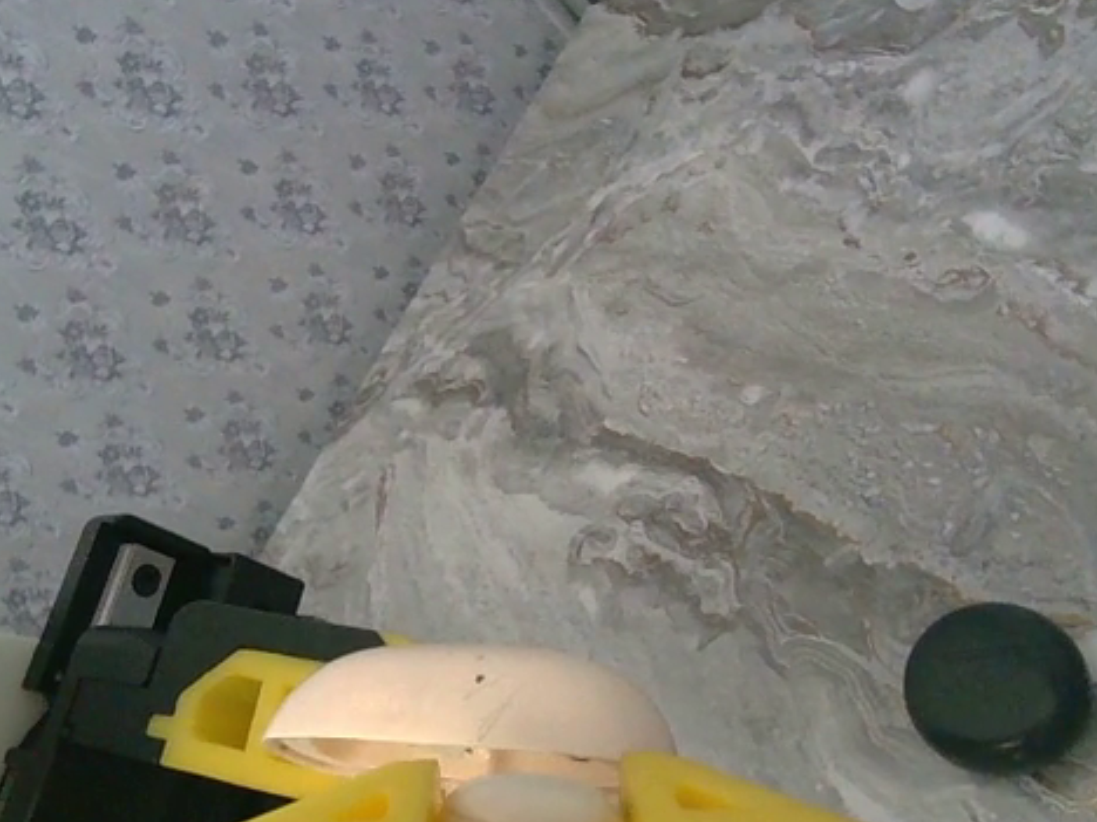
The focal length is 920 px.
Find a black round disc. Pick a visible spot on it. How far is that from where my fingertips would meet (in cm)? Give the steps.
Where the fingertips would meet: at (534, 803), depth ~ 9.4 cm
Black round disc: at (997, 677), depth ~ 25.4 cm
Forward = object depth - fingertip depth = 25.4 - 9.4 = 16.0 cm
Right of the fingertips ~ 13.1 cm
Down from the fingertips ~ 2.7 cm
Distance = sqrt(forward**2 + right**2 + down**2) = sqrt(16.0**2 + 13.1**2 + 2.7**2) = 20.9 cm
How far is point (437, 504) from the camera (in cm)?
53.0
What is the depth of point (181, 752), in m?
0.128
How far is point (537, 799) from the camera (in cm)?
8.4
